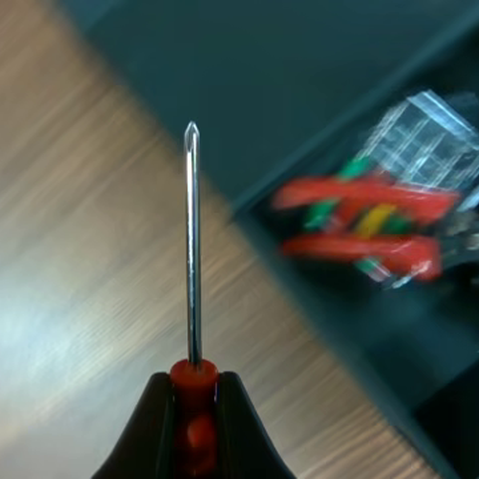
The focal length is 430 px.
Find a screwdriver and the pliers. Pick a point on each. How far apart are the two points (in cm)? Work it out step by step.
Screwdriver: pixel (193, 373), depth ≈ 8.7 cm
Pliers: pixel (459, 238), depth ≈ 24.1 cm
Gap in the image plane ≈ 15.1 cm
Depth gap = 24.1 - 8.7 = 15.4 cm
Total distance = √(gap in the image plane² + depth gap²) = √(15.1² + 15.4²) = 21.6 cm
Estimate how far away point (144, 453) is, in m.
0.06
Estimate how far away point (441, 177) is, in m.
0.28
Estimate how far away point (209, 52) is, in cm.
24.6
